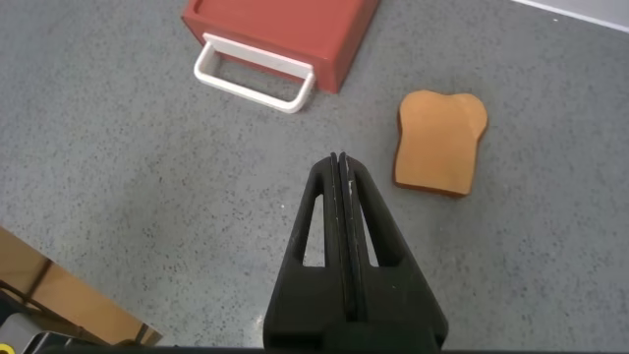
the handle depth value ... 39.2 cm
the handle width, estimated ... 5.8 cm
